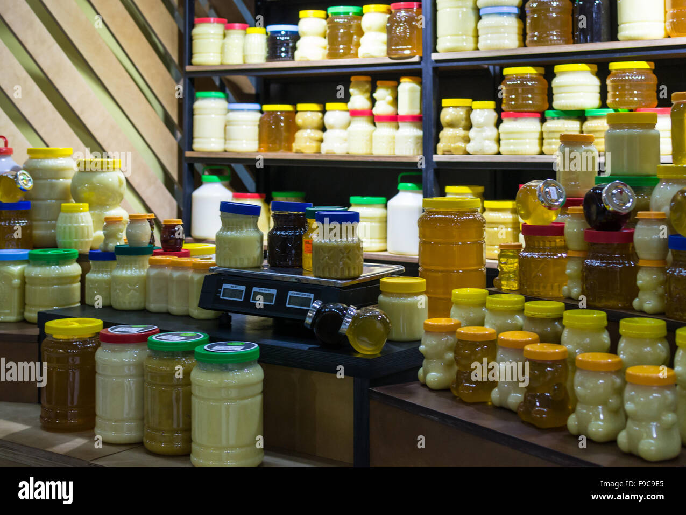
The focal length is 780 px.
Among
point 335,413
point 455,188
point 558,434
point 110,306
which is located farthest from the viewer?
point 455,188

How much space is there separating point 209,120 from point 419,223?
2.15 metres

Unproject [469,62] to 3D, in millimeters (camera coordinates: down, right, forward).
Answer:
(-773, 503, 3111)

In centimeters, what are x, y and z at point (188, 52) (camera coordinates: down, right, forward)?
(-100, -75, 380)

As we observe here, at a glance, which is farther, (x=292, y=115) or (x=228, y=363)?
(x=292, y=115)

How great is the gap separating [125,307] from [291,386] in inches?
25.3

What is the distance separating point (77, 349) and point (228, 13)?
2.80 meters

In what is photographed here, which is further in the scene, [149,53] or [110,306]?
[149,53]

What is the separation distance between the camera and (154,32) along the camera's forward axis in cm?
383

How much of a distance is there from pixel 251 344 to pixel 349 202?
247 cm

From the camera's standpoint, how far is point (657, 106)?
10.2 feet

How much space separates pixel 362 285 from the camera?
67.0 inches

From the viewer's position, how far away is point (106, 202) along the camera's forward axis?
2.48 metres

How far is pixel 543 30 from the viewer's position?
2971mm

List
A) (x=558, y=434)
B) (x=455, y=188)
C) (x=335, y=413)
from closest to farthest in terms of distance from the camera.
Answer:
(x=558, y=434)
(x=335, y=413)
(x=455, y=188)

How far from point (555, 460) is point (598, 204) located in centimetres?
56

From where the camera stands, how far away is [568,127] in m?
2.95

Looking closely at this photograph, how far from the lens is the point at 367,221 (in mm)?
3358

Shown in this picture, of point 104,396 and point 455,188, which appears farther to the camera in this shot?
point 455,188

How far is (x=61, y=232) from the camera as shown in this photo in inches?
92.7

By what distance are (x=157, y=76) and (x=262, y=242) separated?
2291mm

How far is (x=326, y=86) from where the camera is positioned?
397 centimetres

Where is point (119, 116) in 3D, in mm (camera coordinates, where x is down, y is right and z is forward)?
(-671, -1068, 3728)
